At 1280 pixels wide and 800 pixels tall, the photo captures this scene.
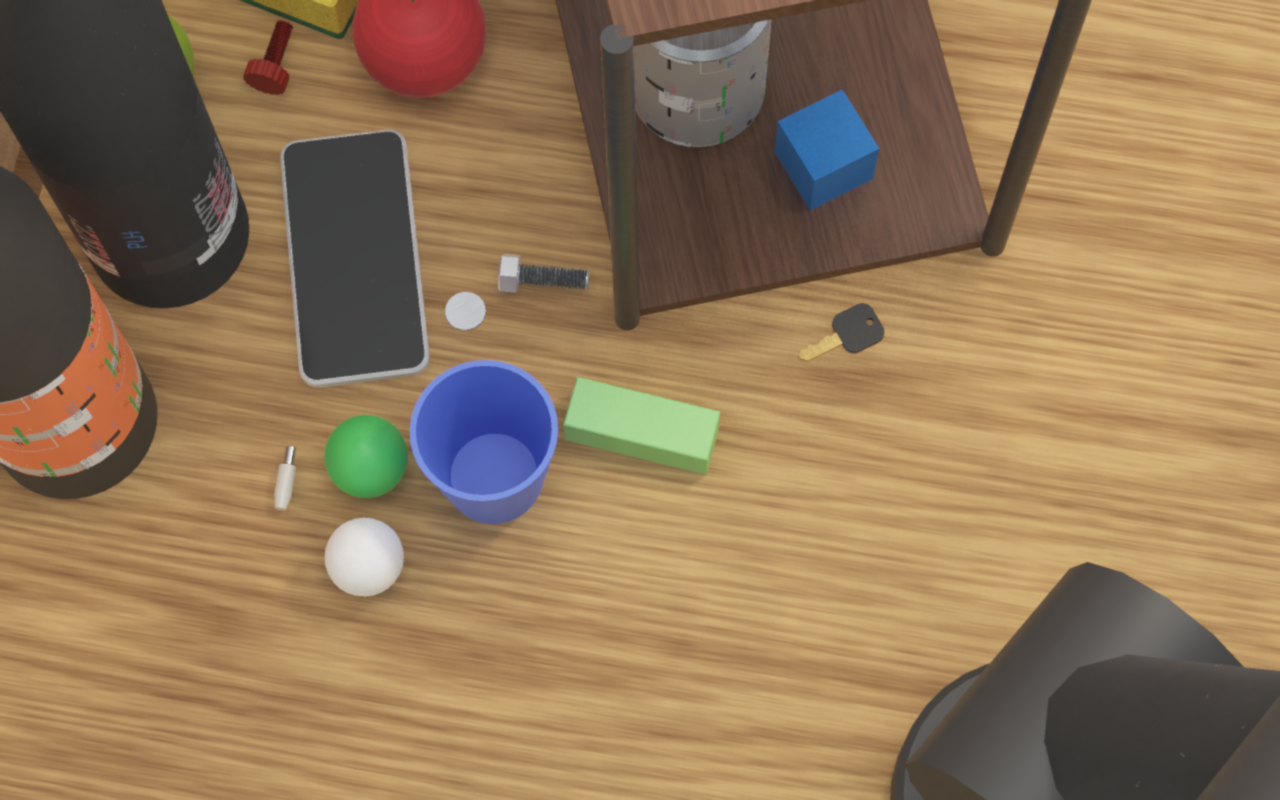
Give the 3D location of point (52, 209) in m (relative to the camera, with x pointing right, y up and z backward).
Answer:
(-0.319, 0.103, -1.307)

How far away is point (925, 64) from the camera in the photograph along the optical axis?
1.32 meters

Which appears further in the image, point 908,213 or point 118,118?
point 908,213

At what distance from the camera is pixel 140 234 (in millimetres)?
1193

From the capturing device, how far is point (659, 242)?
1288mm

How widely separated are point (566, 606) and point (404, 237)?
22.0 centimetres

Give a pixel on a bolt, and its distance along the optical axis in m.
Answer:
(537, 275), 1.277 m

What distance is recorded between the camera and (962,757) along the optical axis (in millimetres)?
997

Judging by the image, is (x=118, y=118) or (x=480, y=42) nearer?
(x=118, y=118)

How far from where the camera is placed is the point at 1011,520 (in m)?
1.25

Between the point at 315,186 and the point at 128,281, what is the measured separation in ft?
0.38

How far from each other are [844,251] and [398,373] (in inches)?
9.67

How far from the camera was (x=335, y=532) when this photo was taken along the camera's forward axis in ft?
3.99

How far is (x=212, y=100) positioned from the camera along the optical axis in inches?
52.27

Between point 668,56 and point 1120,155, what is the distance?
272 millimetres

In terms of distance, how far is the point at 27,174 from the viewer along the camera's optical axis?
2.12 meters

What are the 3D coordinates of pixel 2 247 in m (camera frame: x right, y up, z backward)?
(-0.271, 0.065, -1.022)

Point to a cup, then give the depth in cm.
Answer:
[485, 438], 125.9 cm

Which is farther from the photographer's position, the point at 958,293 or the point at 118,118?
the point at 958,293
